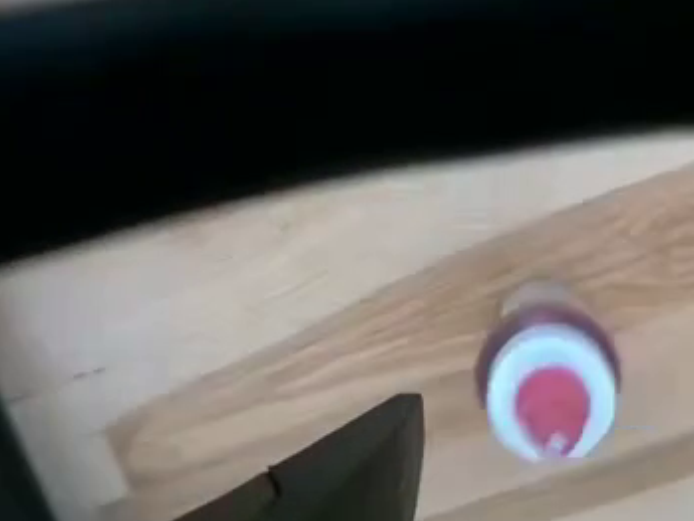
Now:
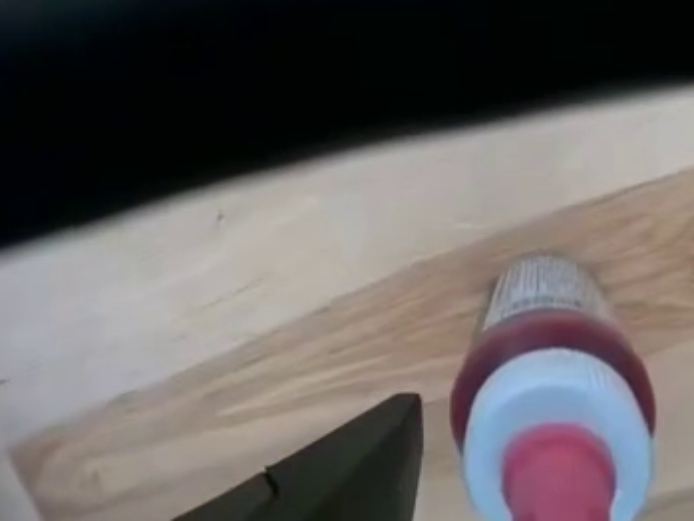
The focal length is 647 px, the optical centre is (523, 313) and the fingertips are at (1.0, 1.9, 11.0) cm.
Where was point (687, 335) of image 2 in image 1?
[659, 309]
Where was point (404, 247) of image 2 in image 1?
[432, 245]
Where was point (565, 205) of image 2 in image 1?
[560, 208]
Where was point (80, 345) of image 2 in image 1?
[168, 334]
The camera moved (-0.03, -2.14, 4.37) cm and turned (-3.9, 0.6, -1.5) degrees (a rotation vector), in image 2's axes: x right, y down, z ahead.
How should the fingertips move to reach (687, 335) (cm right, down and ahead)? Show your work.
In image 1: (659, 309)
Lens distortion: small
Without the rotation = (659, 309) rotated by (3.9, -0.6, 1.5) degrees = (653, 268)
Parallax in y = 268 - 335 = -67 px
Pixels from centre = 268 - 313 = -45 px
Depth = (focal length * move down - pixels from centre * move ahead) / parallax = (647 * (-2.14) - (-45) * 4.37) / (-67) = (-1384.58 - (-196.65)) / (-67) = -1187.93 / (-67) = 17.7 cm
Right of the camera = (x - centre x) * depth / focal length = (687 - 523) * 17.7 / 647 = 4.5 cm
Down from the camera = (y - centre y) * depth / focal length = (335 - 313) * 17.7 / 647 = 0.6 cm
From the fingertips = (right, down, depth) - fingertips = (4.5, 0.6, 17.7) - (1.0, 1.9, 11.0) = (3.5, -1.3, 6.7) cm
Would the fingertips close on that exact spot? no
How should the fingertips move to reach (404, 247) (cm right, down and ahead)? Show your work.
In image 1: (432, 245)
Lens distortion: small
Without the rotation = (432, 245) rotated by (3.9, -0.6, 1.5) degrees = (427, 197)
Parallax in y = 197 - 247 = -50 px
Pixels from centre = 197 - 313 = -116 px
Depth = (focal length * move down - pixels from centre * move ahead) / parallax = (647 * (-2.14) - (-116) * 4.37) / (-50) = (-1384.58 - (-506.92)) / (-50) = -877.66 / (-50) = 17.6 cm
Right of the camera = (x - centre x) * depth / focal length = (404 - 523) * 17.6 / 647 = -3.2 cm
Down from the camera = (y - centre y) * depth / focal length = (247 - 313) * 17.6 / 647 = -1.8 cm
From the fingertips = (right, down, depth) - fingertips = (-3.2, -1.8, 17.6) - (1.0, 1.9, 11.0) = (-4.2, -3.7, 6.6) cm
Would the fingertips close on that exact spot? no
